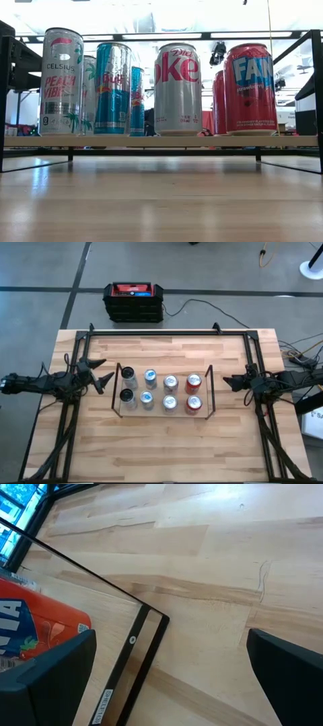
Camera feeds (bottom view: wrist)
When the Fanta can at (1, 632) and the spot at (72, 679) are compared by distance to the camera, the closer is the spot at (72, 679).
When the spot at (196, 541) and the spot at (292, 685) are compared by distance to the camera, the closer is the spot at (292, 685).
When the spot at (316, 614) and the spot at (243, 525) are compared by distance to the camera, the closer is the spot at (316, 614).
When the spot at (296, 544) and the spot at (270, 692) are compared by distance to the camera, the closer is the spot at (270, 692).
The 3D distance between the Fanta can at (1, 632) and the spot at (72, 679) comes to 13.5 centimetres.
